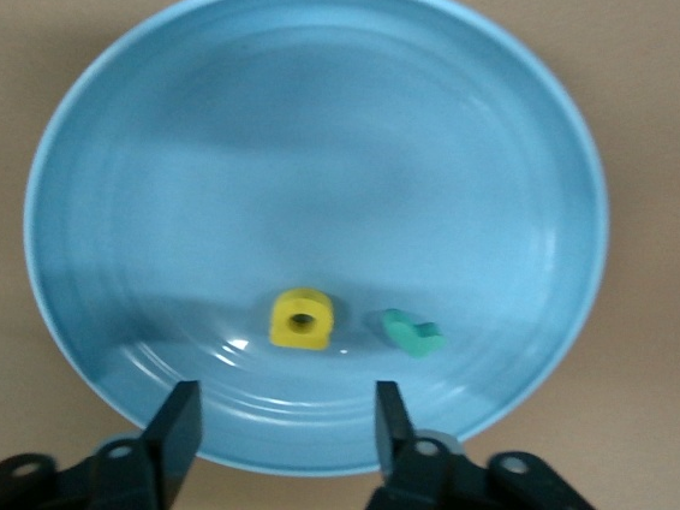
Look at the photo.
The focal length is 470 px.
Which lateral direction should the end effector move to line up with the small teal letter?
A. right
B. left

A

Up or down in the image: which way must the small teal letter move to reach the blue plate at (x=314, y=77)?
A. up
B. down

A

